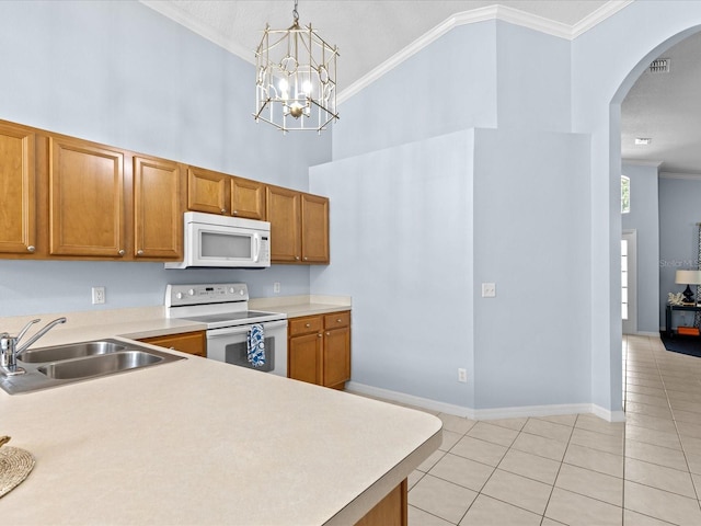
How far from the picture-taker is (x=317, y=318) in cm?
361

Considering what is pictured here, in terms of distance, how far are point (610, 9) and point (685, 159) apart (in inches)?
193

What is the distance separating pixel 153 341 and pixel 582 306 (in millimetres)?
3359

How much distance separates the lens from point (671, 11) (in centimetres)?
272

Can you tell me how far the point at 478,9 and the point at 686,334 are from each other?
22.1ft

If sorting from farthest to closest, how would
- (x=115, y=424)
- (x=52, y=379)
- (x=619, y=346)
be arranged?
(x=619, y=346) → (x=52, y=379) → (x=115, y=424)

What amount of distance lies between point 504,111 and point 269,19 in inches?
86.3

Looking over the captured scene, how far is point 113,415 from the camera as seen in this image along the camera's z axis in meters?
1.00

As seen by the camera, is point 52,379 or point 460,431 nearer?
point 52,379

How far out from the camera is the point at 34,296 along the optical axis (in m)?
2.42

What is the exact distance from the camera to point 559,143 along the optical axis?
3301 millimetres

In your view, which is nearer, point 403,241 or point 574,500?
point 574,500

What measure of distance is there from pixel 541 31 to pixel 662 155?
4497 mm

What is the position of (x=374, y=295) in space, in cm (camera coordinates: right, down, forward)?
(23, 32, 381)

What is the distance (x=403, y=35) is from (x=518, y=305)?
2795 millimetres

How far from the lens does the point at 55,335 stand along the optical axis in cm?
221

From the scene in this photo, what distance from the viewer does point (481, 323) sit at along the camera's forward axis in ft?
10.5

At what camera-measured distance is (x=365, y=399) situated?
117cm

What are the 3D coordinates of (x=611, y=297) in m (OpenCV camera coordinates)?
(2.14, 0.28, 3.16)

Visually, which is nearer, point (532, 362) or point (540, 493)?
point (540, 493)

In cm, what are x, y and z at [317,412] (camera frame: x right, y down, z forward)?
(-9, 40, 103)

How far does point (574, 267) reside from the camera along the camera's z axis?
3.33 m

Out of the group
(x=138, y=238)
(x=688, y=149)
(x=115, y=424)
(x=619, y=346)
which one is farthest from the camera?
(x=688, y=149)
